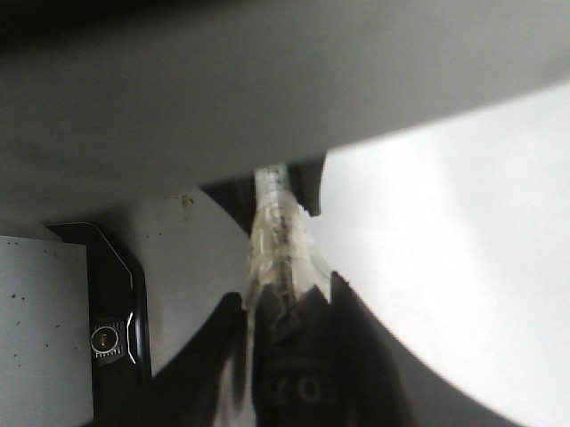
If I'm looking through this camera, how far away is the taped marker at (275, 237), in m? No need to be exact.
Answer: 0.13 m.
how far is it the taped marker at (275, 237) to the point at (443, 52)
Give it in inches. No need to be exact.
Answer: 3 in.
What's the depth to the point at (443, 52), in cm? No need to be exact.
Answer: 10 cm.
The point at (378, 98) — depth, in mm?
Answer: 111 mm.
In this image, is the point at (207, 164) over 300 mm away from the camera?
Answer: Nope.
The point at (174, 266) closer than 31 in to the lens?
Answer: Nope.
